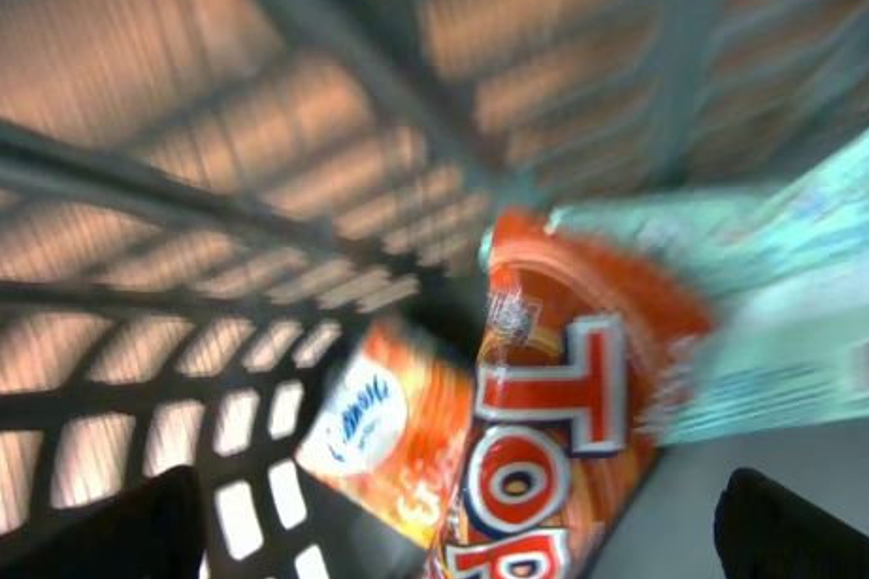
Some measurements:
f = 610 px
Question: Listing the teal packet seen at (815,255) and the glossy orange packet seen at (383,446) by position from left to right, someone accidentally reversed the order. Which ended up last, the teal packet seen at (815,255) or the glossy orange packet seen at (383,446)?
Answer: the glossy orange packet

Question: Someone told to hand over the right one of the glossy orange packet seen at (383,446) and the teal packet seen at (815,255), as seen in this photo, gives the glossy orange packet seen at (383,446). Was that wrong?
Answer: yes

